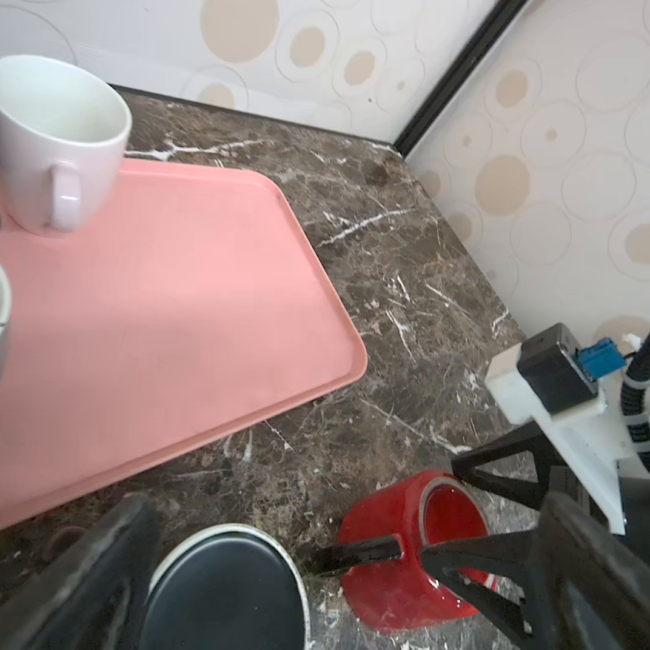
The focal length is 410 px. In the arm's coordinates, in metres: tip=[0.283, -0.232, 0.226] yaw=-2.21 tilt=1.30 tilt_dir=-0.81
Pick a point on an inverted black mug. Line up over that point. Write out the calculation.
Inverted black mug: pixel (229, 585)
Where the gripper would land: (190, 605)
Gap right in the picture ≈ 0.015 m
Gap up in the picture ≈ 0.008 m
Picture right, in the arm's axes = (cos(yaw), sin(yaw)) = (cos(-2.21), sin(-2.21)) = (-0.597, -0.803)
Picture up, in the arm's axes = (-sin(yaw), cos(yaw)) = (0.803, -0.597)
Move = gap right × picture right + gap up × picture up = 0.015 × (-0.597, -0.803) + 0.008 × (0.803, -0.597) = (-0.003, -0.017) m
New position = tip + move = (0.283, -0.232) + (-0.003, -0.017) = (0.280, -0.249) m
Distance to move = √((-0.003)² + (-0.017)²) = 0.017 m
Lined up before the move (within 0.02 m)? 0.017 < 0.02, so yes
